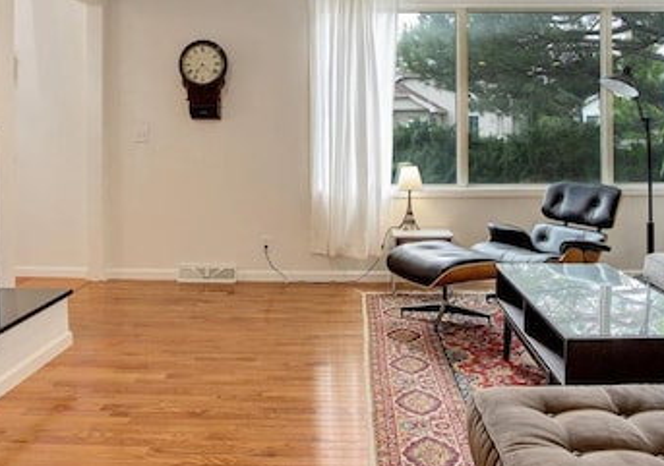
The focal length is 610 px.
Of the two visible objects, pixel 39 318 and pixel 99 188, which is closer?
pixel 39 318

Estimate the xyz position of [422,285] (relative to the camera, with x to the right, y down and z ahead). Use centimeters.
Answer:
(50, 27, 333)

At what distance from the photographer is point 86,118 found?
4.51 metres

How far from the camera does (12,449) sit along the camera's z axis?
222cm

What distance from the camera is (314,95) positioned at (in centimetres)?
430

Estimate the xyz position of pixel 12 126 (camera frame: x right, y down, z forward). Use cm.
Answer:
(-179, -61, 345)

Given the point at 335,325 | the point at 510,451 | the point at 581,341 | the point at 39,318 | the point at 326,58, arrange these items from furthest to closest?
the point at 326,58 → the point at 335,325 → the point at 39,318 → the point at 581,341 → the point at 510,451

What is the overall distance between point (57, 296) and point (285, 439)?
1.55m

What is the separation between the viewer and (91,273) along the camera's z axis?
4.64m

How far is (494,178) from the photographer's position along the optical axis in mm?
4574

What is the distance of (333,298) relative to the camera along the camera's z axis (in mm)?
4122

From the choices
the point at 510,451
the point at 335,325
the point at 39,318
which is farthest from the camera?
the point at 335,325

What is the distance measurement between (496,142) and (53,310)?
10.4 feet

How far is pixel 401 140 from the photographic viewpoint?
456 cm

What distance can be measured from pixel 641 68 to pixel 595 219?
56.7 inches

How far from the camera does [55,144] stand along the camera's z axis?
4695mm

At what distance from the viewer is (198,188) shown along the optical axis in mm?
4566

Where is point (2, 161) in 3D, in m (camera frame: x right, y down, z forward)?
(-1.80, -0.41, 3.39)

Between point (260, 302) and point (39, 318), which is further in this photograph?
point (260, 302)

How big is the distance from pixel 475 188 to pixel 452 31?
1.21 meters

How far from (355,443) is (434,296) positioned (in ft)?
6.85

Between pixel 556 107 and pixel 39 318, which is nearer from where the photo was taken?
pixel 39 318

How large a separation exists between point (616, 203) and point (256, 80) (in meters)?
2.63
